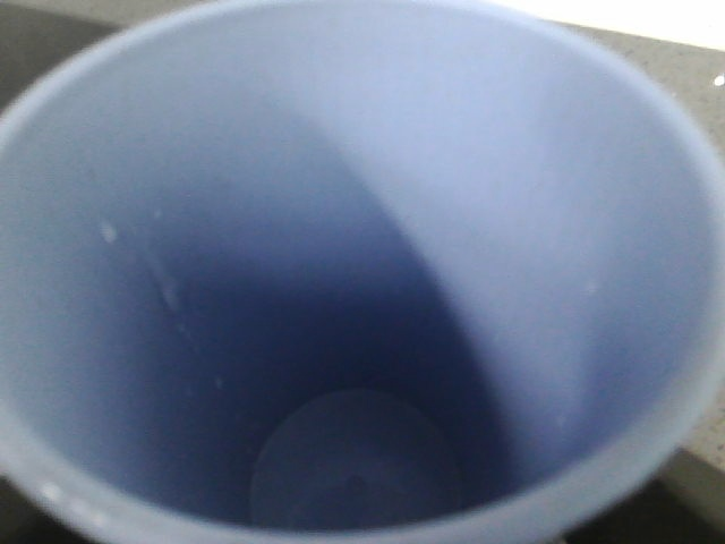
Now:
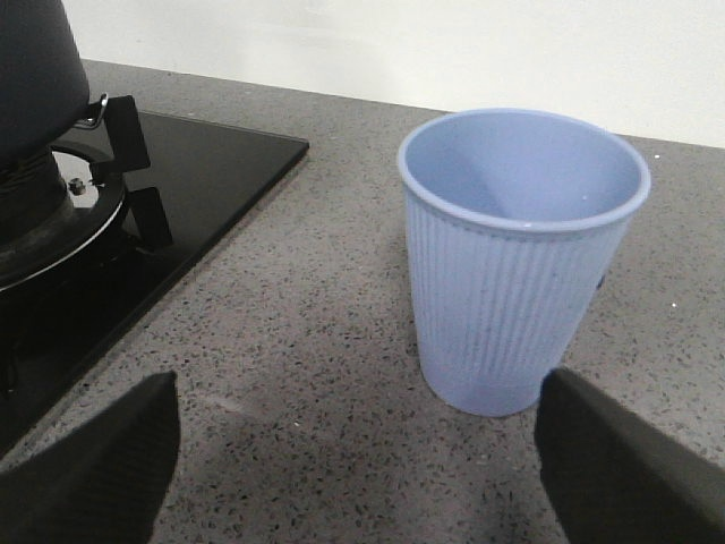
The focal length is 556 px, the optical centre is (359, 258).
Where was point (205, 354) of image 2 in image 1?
out of view
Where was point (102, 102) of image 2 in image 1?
out of view
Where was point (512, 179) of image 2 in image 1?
[395, 166]
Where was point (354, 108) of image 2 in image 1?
out of view
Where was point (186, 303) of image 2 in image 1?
out of view
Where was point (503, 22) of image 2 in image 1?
out of view
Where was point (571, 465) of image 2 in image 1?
on the gripper
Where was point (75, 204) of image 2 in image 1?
out of view
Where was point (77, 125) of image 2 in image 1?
out of view
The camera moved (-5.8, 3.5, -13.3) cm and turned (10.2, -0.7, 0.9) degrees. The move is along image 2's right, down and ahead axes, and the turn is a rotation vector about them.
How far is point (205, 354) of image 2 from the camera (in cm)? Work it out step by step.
In image 1: out of view, so can't triangulate
Estimated depth ≈ 26.8 cm
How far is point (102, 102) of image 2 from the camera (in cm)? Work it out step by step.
In image 1: out of view, so can't triangulate
Estimated depth ≈ 34.0 cm
